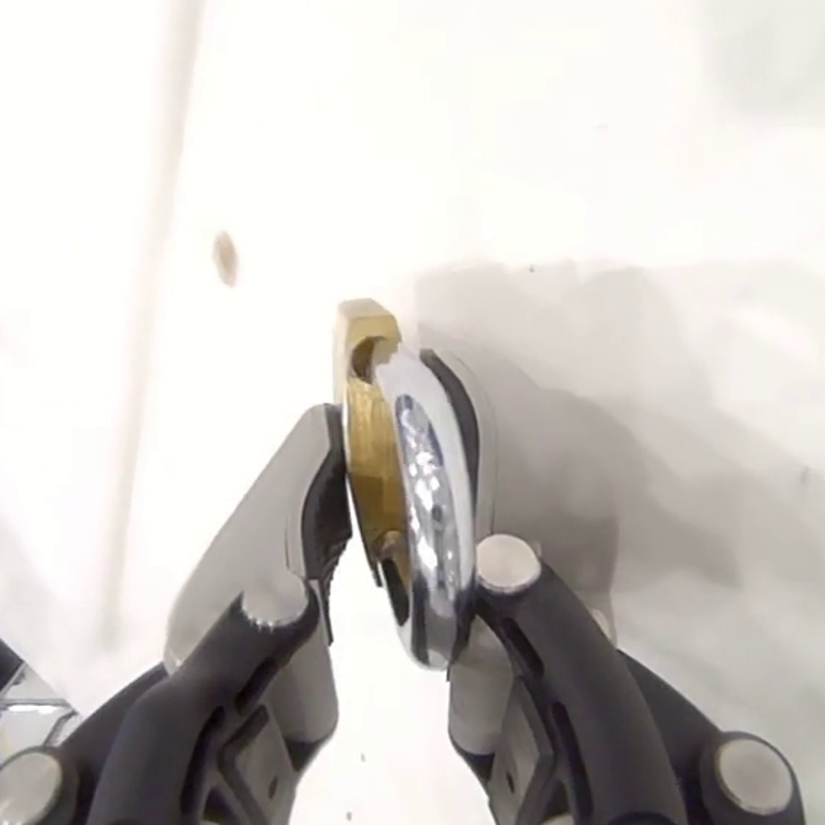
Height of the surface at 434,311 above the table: 0.0 centimetres
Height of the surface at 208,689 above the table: 7.4 centimetres
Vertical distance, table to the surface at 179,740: 7.9 centimetres
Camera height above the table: 10.4 centimetres
